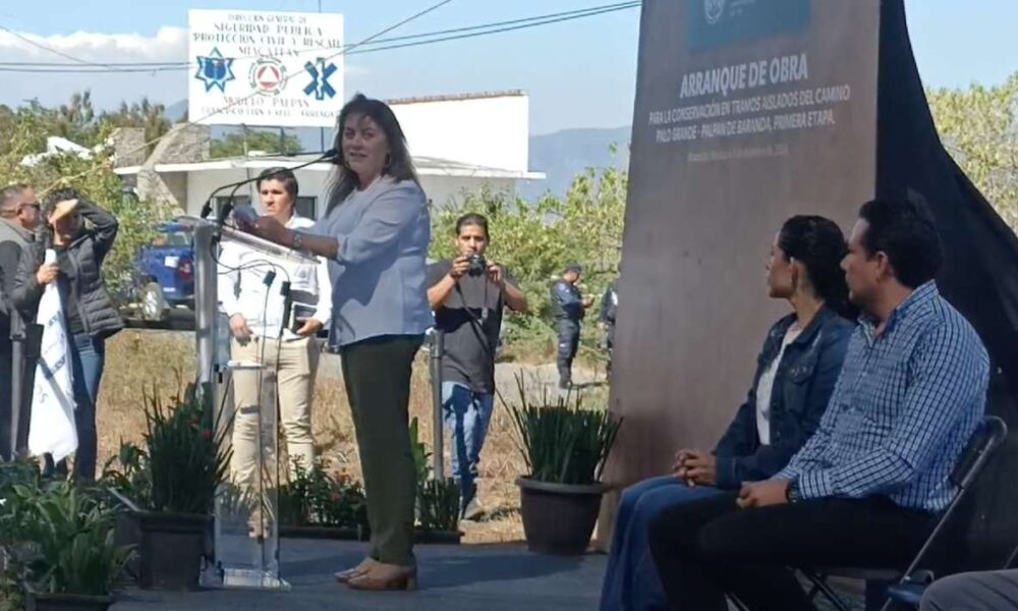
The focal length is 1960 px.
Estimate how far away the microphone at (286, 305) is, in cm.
832.4
